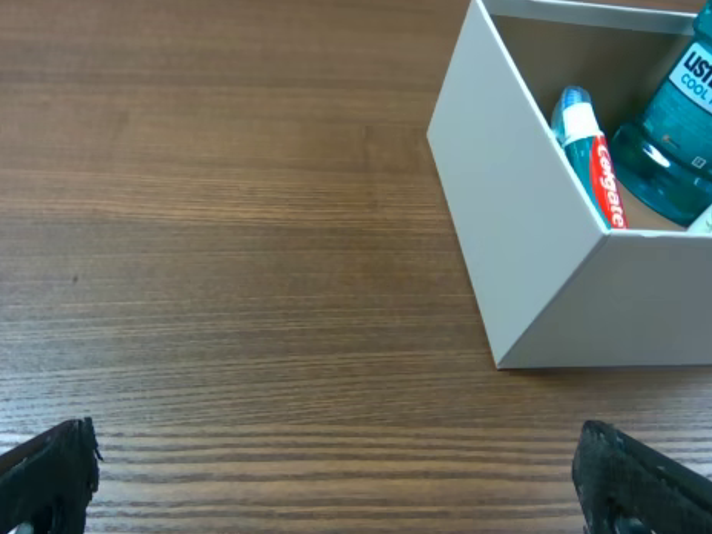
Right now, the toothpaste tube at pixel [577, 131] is 25.4cm from the gripper tips.
